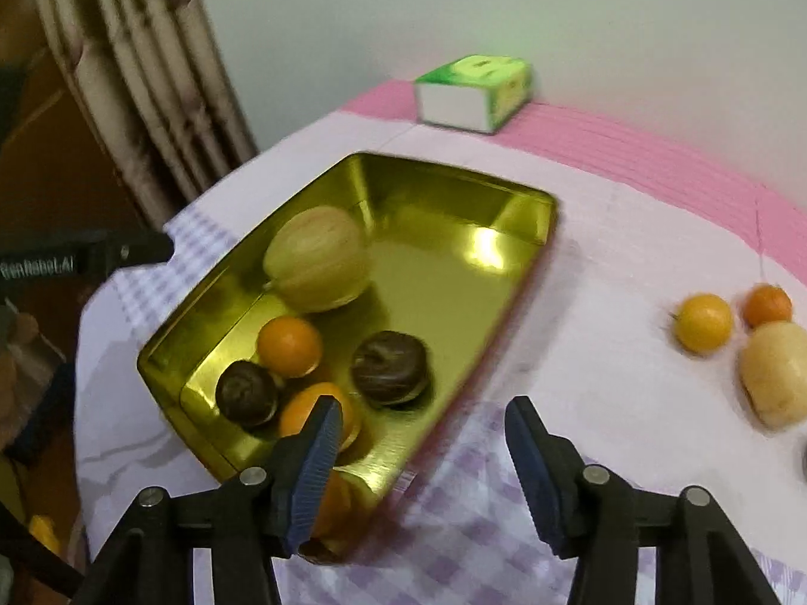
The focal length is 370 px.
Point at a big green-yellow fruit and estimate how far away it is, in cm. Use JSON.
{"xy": [318, 266], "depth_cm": 19.2}
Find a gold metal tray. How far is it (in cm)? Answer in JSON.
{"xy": [521, 204], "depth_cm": 22.7}
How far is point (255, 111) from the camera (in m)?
0.86
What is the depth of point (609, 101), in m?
0.35
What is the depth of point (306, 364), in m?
0.19
